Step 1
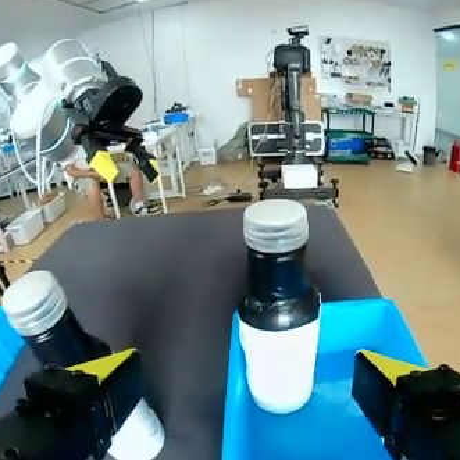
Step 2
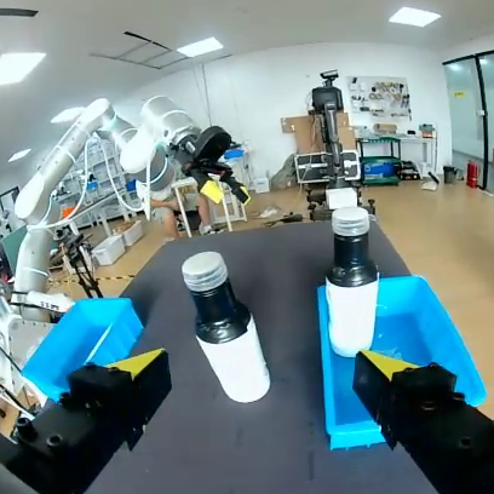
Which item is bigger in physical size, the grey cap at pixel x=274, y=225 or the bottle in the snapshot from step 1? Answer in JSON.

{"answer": "bottle"}

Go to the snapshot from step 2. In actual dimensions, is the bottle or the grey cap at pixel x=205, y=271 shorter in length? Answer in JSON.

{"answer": "grey cap"}

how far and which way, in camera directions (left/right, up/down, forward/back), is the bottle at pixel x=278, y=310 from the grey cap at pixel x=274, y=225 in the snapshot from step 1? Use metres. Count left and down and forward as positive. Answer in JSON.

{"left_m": -0.004, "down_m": 0.054, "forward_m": 0.023}

